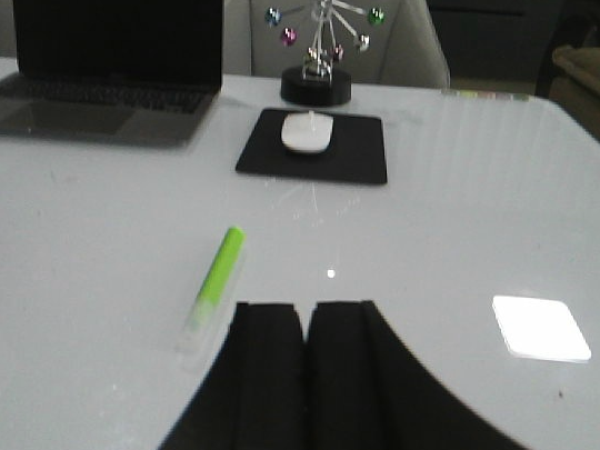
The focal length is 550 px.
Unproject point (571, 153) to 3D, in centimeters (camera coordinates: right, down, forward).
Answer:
(34.1, -9.0, 69.1)

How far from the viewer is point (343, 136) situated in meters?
0.690

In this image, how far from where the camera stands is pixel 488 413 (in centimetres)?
33.2

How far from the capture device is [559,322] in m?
0.408

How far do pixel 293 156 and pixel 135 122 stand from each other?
204 millimetres

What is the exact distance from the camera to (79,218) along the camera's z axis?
0.490m

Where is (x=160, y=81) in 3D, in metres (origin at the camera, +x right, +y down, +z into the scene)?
(-0.206, -0.211, 0.798)

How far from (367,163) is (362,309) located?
52.0 centimetres

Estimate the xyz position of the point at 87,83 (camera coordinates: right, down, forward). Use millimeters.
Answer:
(-302, -201, 771)

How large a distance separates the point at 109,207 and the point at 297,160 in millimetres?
213

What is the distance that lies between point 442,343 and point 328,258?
0.120m

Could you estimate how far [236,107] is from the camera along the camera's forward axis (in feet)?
2.507

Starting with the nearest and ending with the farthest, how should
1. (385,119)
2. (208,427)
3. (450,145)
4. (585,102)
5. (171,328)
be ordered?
(208,427) → (171,328) → (450,145) → (385,119) → (585,102)

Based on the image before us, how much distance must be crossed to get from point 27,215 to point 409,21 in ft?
2.399

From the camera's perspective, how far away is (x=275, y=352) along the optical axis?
9.9 centimetres

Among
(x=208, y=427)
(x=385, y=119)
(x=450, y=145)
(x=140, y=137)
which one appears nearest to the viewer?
(x=208, y=427)

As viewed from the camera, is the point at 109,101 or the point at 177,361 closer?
the point at 177,361

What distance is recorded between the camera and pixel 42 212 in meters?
0.493

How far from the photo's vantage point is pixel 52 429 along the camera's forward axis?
0.304 m

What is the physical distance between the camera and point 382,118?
2.498 ft

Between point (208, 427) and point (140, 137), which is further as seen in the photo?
point (140, 137)

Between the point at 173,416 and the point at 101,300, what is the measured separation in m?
0.120
